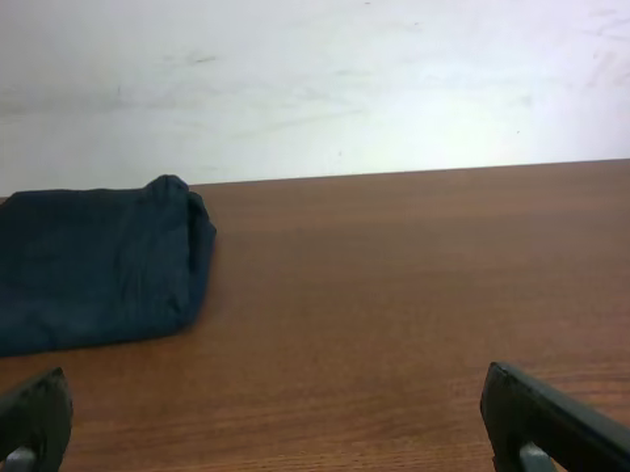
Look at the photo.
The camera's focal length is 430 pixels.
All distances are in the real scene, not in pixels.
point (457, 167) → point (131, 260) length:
0.49 metres
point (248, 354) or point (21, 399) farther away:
Point (248, 354)
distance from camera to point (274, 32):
0.52 metres
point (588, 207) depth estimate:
0.55 metres
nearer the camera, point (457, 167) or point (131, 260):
Point (131, 260)
